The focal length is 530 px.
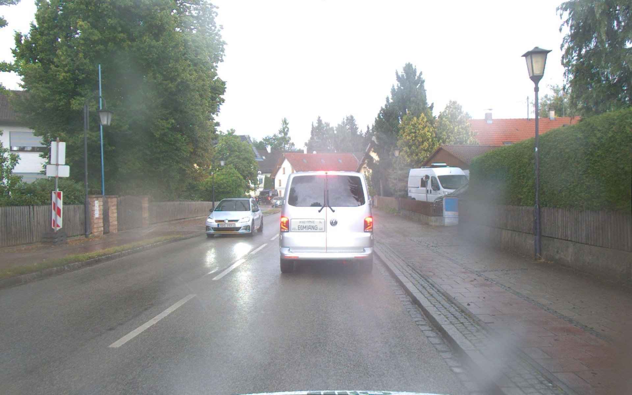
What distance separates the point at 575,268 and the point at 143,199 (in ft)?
65.5

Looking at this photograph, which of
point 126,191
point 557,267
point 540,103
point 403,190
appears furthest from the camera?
point 403,190

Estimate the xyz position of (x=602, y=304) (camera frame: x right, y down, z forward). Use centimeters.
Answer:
(348, 130, 657)

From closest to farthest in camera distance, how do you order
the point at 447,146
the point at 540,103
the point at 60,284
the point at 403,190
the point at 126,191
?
the point at 60,284
the point at 540,103
the point at 126,191
the point at 447,146
the point at 403,190

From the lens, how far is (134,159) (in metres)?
23.6

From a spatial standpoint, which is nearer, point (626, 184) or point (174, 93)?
point (626, 184)

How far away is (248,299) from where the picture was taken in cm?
795

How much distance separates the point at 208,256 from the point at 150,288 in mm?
4670

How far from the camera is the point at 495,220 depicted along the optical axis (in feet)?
47.1

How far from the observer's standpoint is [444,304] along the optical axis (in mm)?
6996

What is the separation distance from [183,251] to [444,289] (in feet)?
29.6

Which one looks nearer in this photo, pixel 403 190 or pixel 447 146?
pixel 447 146

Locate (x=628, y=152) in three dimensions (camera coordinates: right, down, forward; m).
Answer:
(4.51, -0.58, 7.81)

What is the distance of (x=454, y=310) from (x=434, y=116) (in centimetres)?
3691

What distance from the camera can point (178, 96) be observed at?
24.8 meters

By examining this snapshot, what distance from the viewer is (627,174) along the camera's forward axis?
7858 mm

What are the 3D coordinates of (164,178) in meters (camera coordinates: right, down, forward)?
(-8.75, -0.82, 29.57)

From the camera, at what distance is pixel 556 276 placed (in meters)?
8.71

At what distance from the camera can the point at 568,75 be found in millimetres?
12976

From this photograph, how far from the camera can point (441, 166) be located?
3041 centimetres

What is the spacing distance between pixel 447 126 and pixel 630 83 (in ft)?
88.9

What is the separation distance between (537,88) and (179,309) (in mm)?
8130

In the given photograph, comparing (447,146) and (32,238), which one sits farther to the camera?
(447,146)
